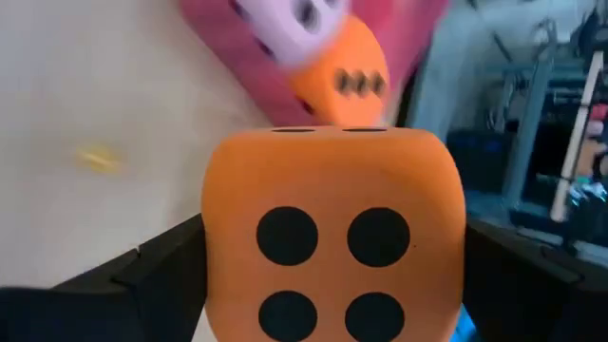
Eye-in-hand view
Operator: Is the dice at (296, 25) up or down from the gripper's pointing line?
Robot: Move the gripper up.
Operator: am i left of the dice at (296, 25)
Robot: no
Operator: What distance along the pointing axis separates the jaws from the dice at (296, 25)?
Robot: 10.4 centimeters along the approach axis.
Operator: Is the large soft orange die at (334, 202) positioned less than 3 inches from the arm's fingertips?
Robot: yes
